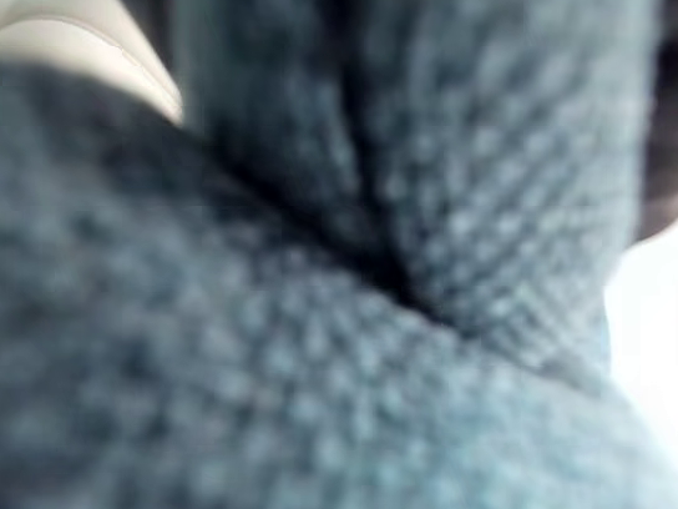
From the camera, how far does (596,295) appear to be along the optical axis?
59mm

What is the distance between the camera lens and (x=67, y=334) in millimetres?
47

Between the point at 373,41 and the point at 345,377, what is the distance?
4.0 cm

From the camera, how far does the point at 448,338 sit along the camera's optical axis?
0.06 m

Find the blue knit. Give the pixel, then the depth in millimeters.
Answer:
(338, 342), 51 millimeters

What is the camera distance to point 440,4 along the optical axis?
3.7 cm

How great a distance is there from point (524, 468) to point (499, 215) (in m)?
0.04

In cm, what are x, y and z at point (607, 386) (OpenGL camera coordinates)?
(4.8, -2.3, -6.2)

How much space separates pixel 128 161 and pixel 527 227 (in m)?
0.05

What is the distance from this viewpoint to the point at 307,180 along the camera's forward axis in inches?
2.03

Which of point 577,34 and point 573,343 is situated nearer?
point 577,34

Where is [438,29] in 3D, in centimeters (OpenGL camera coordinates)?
(1.0, 2.2, -3.8)

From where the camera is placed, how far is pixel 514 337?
5.7 centimetres

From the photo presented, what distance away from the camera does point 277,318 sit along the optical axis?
5.0 cm

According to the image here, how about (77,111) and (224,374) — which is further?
(77,111)

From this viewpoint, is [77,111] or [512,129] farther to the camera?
[77,111]

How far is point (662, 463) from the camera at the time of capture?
59mm
